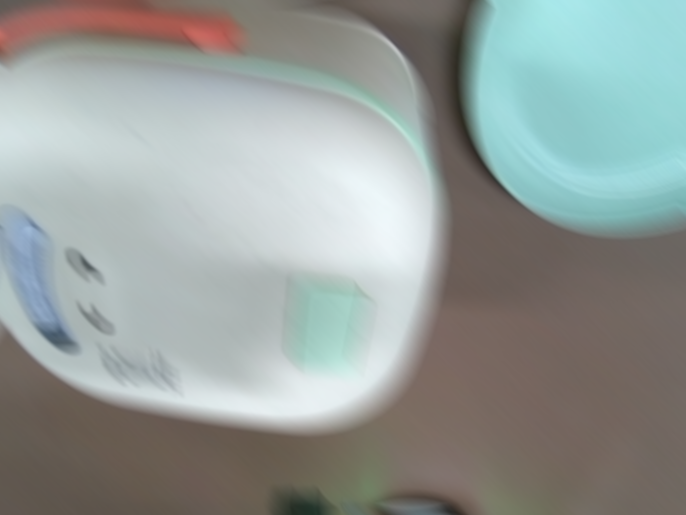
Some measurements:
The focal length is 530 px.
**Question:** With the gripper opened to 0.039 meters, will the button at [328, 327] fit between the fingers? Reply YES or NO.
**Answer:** YES

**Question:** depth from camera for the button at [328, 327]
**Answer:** It's 0.205 meters away.

